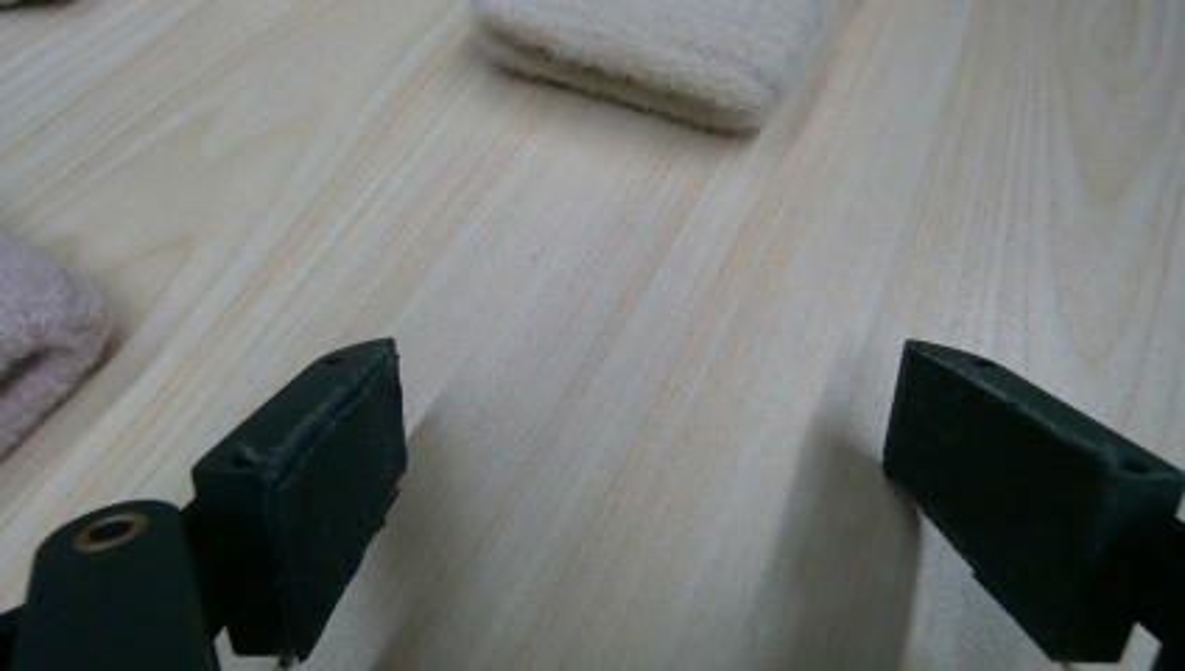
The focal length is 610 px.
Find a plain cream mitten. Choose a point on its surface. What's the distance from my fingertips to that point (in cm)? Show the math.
Where the fingertips would meet: pixel (647, 370), depth ≈ 11.2 cm
Plain cream mitten: pixel (658, 57), depth ≈ 13.2 cm
Forward = object depth - fingertip depth = 13.2 - 11.2 = 2.0 cm
Right of the fingertips ≈ 0.4 cm
Down from the fingertips ≈ -6.7 cm
Straight-line distance = sqrt(forward^2 + right^2 + down^2) = sqrt(2.0^2 + 0.4^2 + (-6.7)^2) = 7.0 cm
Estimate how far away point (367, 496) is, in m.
0.076
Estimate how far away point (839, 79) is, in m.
0.145
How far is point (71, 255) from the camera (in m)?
0.121
